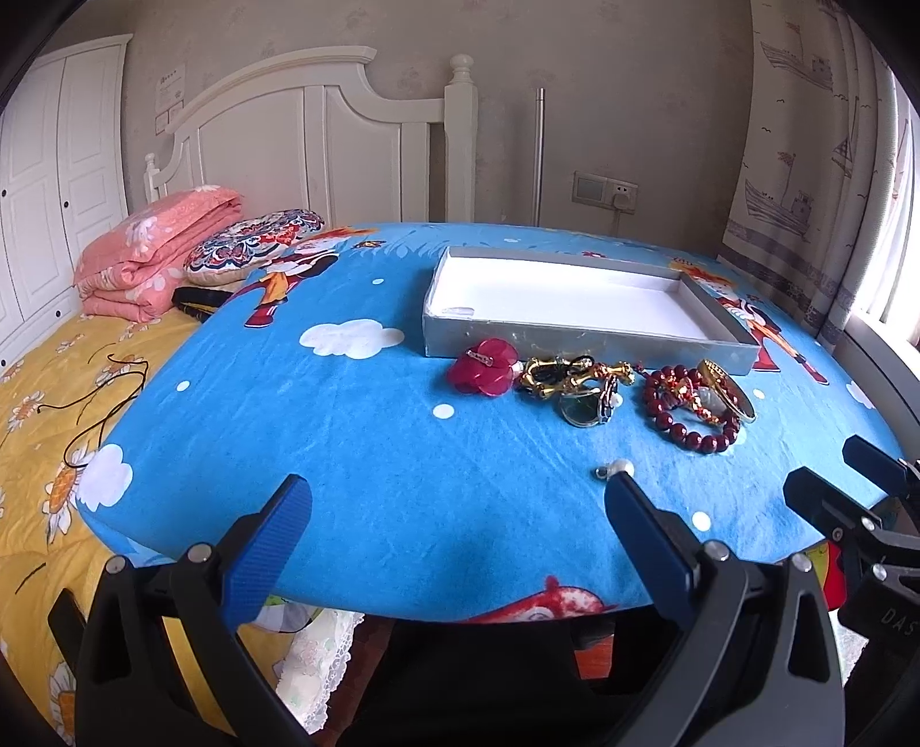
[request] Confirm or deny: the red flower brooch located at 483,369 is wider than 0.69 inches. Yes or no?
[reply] yes
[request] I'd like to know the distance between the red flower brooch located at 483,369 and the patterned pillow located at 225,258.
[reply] 27.4 inches
